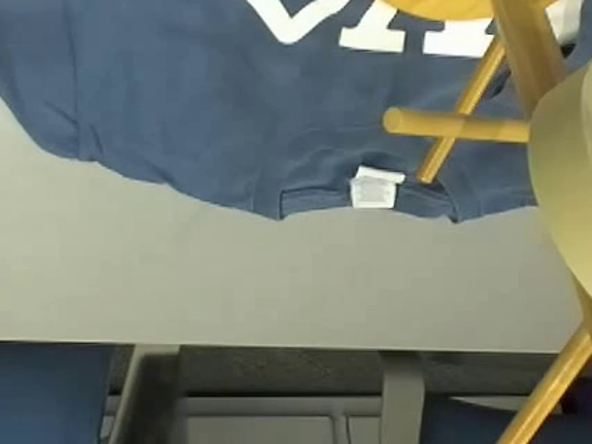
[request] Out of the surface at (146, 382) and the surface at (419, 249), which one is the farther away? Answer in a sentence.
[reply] The more distant is the surface at (419, 249).
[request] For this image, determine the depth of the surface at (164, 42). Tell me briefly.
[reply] Around 647 mm.
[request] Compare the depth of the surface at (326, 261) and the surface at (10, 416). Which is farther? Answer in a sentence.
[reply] The surface at (10, 416), it's more distant.
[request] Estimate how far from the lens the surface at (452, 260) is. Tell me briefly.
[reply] Somewhere near 803 mm.
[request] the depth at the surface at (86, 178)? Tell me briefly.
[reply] Somewhere near 730 mm.
